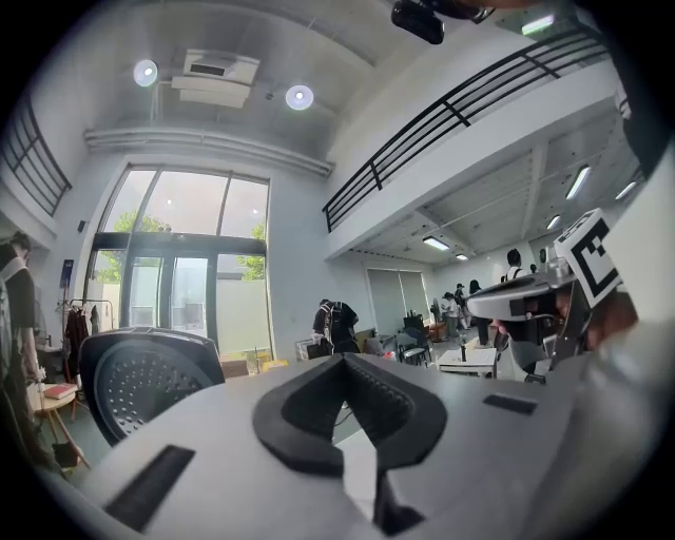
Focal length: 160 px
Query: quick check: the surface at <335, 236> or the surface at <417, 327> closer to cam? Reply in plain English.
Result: Going with the surface at <335, 236>.
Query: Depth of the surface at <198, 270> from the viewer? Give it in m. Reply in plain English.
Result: Roughly 2.17 metres.
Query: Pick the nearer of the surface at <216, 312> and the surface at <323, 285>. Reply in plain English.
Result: The surface at <216, 312>, by the look of it.
